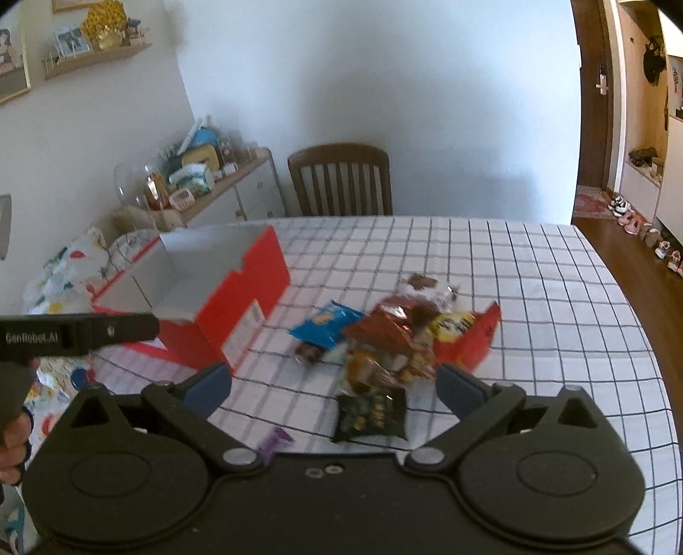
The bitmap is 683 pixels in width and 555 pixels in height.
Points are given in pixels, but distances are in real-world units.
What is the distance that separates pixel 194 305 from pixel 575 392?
554 millimetres

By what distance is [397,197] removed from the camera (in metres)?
1.23

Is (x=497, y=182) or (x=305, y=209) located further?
(x=305, y=209)

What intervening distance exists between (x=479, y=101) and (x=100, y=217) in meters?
1.36

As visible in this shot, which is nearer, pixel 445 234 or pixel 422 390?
pixel 422 390

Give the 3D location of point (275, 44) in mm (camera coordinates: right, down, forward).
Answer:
(-228, -935, 921)

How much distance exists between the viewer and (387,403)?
0.29 metres

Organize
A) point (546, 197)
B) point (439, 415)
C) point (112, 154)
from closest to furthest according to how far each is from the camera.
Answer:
point (439, 415), point (112, 154), point (546, 197)

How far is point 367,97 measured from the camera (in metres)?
1.00

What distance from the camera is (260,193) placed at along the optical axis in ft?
3.90

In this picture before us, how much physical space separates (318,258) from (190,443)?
508 millimetres

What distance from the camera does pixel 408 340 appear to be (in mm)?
326

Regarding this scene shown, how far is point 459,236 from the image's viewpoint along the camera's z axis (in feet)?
1.75

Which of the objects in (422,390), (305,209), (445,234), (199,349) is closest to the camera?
(422,390)

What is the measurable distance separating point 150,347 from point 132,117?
1002mm

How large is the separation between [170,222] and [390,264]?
0.66 metres

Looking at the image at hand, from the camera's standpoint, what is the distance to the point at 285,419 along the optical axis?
1.053 feet

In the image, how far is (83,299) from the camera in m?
0.52

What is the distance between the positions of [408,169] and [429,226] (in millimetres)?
675

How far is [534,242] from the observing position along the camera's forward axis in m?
0.48

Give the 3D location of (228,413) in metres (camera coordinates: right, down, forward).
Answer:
(-0.125, 0.143, 0.337)

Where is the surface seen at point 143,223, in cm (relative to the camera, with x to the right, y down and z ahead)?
(-54.0, -18.9, 76.2)
